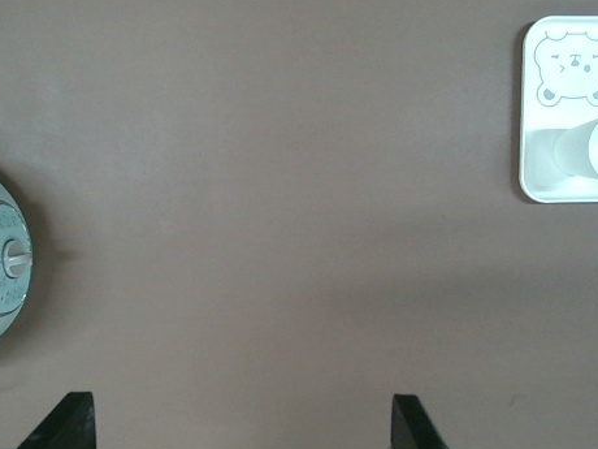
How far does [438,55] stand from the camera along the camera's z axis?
0.614 meters

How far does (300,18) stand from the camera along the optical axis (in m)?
0.595

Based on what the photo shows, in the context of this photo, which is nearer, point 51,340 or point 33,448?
point 33,448

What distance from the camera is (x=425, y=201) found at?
0.628 meters

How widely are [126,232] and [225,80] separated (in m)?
0.217

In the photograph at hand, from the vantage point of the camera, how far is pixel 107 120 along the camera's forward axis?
0.586 metres

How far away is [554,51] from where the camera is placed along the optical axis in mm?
623

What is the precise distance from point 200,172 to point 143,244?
111mm

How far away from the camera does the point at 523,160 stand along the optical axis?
2.062 feet

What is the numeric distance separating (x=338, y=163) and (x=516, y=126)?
224 millimetres

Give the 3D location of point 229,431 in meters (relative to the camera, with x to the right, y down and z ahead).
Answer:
(-0.089, 0.263, 0.632)

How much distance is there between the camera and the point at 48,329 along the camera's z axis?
23.66 inches

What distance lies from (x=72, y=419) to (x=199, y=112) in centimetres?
50.2

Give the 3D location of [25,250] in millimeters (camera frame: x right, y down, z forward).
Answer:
(-294, 28, 525)

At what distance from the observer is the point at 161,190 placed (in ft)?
1.963

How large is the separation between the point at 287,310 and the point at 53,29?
17.03 inches

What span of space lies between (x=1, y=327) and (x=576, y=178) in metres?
0.699

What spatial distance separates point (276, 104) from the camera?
1.973 ft

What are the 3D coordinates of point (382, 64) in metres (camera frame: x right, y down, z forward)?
(0.100, -0.191, 0.609)

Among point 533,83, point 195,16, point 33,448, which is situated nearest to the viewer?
point 33,448

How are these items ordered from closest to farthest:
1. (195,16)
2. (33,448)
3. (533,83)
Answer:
(33,448) < (195,16) < (533,83)
